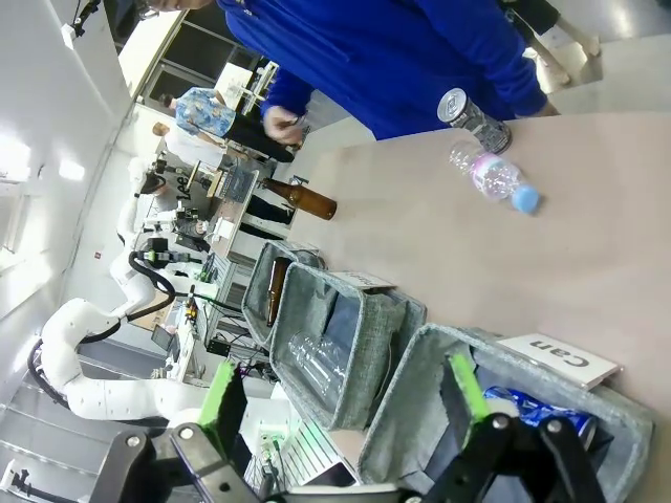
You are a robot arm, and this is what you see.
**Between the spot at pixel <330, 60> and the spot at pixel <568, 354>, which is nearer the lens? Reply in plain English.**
Checking the spot at pixel <568, 354> against the spot at pixel <330, 60>, the one with less depth is the spot at pixel <568, 354>.

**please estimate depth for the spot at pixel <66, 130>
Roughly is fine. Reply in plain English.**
The spot at pixel <66, 130> lies at roughly 2883 mm from the camera.

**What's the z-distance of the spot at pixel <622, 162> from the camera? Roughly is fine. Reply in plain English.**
The depth at the spot at pixel <622, 162> is 326 mm.

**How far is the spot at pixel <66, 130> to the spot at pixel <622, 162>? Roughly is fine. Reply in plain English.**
As the crow flies, the spot at pixel <66, 130> to the spot at pixel <622, 162> is 4082 mm.

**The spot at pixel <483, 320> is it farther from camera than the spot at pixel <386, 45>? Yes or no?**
no

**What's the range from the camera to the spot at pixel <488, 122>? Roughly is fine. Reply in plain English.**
The picture puts the spot at pixel <488, 122> at a depth of 474 mm.

